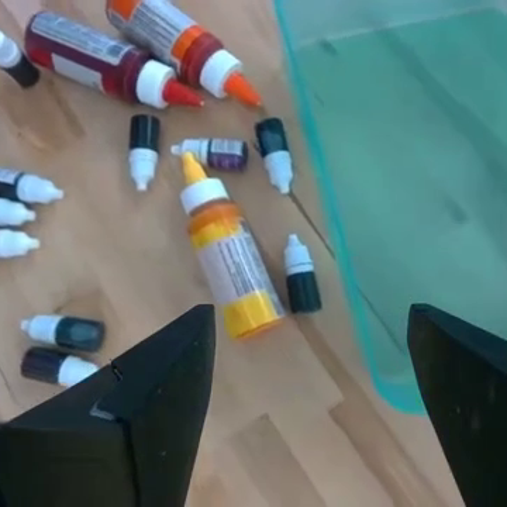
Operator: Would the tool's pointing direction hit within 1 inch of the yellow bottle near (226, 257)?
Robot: No.
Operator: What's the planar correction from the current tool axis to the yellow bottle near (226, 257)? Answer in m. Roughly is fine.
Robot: 0.04 metres left, then 0.04 metres down.
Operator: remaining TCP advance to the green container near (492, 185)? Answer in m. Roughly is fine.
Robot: 0.20 metres.
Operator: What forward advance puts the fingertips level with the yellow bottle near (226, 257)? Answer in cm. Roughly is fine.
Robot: 15 centimetres.
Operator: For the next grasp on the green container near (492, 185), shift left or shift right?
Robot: Right.
